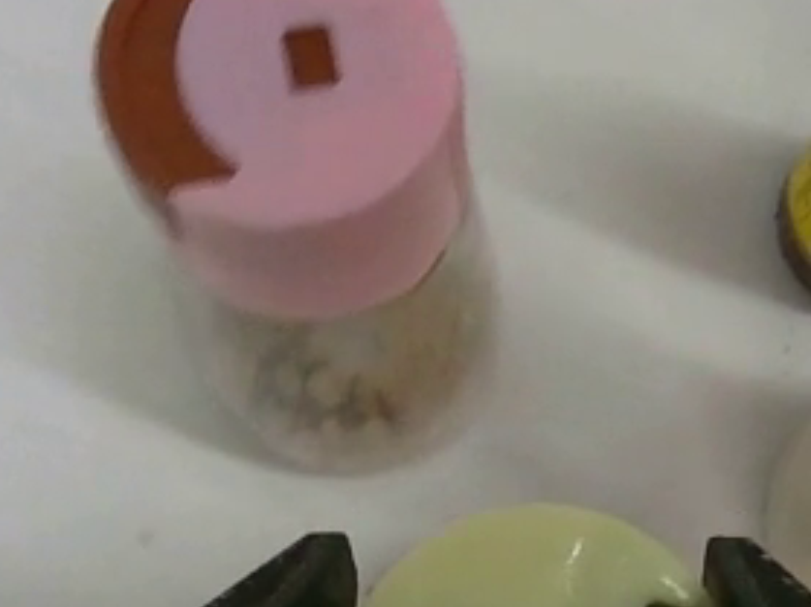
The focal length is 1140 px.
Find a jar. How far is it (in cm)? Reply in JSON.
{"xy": [277, 71], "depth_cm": 14.3}
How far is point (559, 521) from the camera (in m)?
0.13
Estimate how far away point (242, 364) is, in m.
0.21
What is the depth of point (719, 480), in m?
0.25
